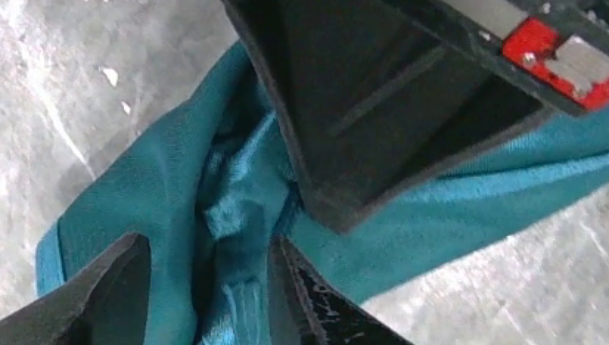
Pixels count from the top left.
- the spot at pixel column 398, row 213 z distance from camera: 183mm
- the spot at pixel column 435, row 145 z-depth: 145mm
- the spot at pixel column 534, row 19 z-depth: 98mm
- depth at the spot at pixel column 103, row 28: 184mm
